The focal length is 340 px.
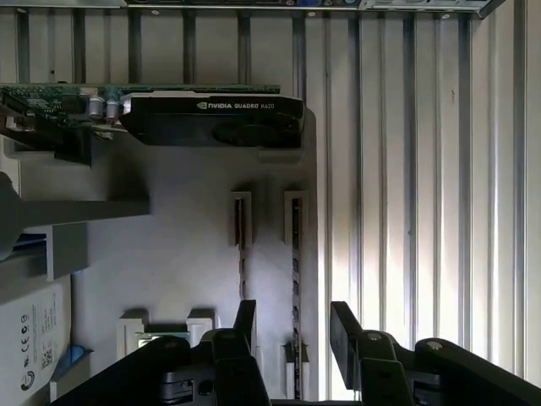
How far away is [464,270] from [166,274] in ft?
0.699

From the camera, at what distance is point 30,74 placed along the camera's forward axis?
234 mm

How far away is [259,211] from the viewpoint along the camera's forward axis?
0.231m

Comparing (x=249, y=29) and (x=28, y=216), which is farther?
(x=249, y=29)

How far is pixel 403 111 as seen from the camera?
23.6 centimetres

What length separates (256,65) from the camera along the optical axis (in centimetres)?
23.3

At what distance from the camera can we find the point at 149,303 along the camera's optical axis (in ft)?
0.760

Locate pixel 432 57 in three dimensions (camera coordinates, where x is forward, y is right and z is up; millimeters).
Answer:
(235, 115, 106)

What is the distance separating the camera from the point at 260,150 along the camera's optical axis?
222 millimetres

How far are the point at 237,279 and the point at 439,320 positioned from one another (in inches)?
5.87

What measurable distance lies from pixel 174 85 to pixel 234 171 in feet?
0.272

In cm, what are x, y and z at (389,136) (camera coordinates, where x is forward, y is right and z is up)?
(23.6, 8.4, 4.9)

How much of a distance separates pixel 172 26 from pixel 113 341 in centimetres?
22.5

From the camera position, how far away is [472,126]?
0.237 metres

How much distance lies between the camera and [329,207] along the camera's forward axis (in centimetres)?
23.6

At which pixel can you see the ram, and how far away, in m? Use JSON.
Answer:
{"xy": [297, 263], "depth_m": 0.228}

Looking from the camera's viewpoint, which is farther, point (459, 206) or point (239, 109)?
point (459, 206)

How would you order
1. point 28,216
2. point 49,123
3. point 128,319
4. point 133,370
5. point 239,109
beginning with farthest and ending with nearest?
point 128,319 → point 49,123 → point 239,109 → point 28,216 → point 133,370
